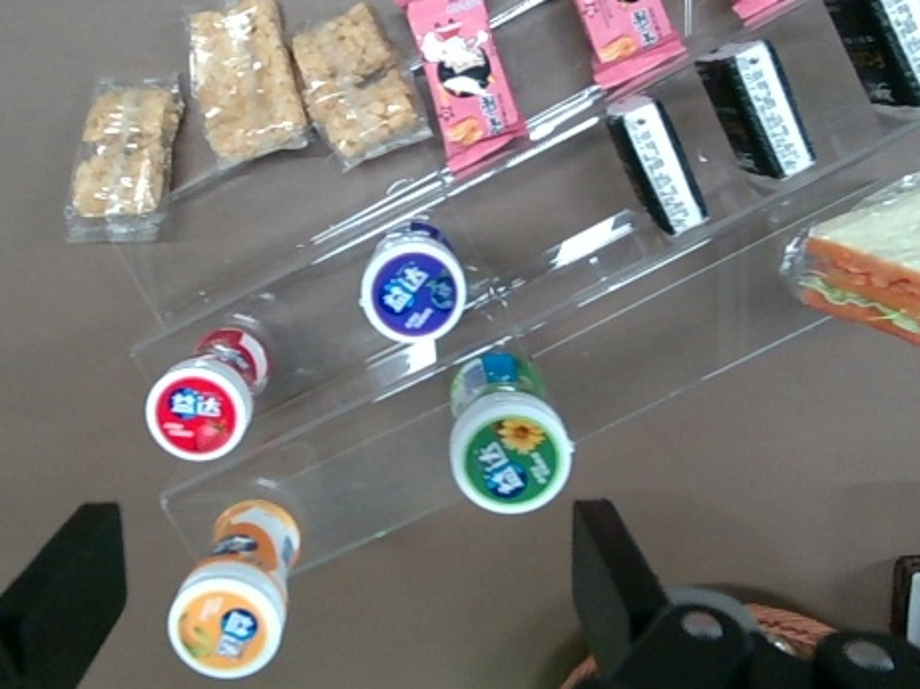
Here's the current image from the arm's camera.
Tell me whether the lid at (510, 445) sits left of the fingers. No.
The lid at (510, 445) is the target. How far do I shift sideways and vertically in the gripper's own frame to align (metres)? Go 0.058 m to the right and 0.061 m down.
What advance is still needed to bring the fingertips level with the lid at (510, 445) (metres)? Something like 0.187 m.
